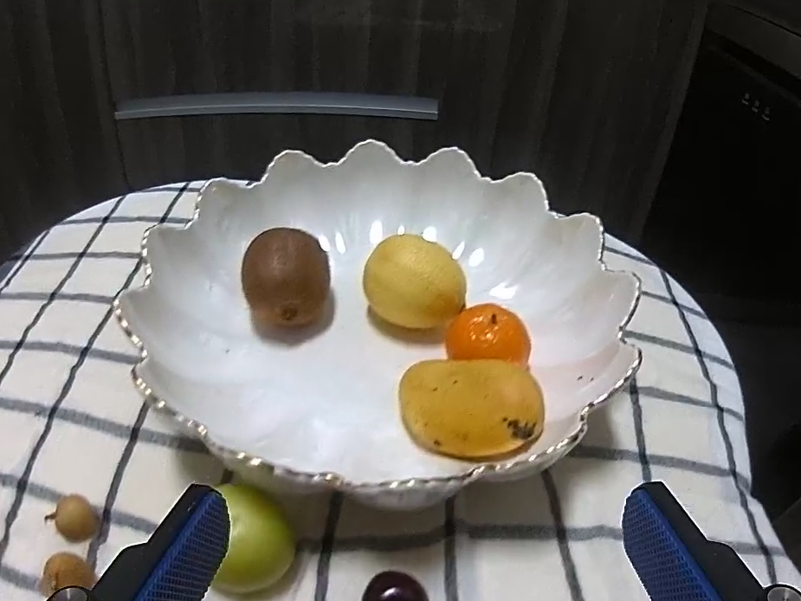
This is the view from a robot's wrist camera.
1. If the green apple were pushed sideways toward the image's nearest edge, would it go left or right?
Left
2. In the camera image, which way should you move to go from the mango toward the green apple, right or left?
Left
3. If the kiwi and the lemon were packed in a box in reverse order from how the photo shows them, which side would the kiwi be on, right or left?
Right
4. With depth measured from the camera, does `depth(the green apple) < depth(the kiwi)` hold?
Yes
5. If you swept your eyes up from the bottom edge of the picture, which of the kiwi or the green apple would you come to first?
The green apple
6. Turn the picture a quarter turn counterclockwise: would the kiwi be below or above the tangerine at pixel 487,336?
Below
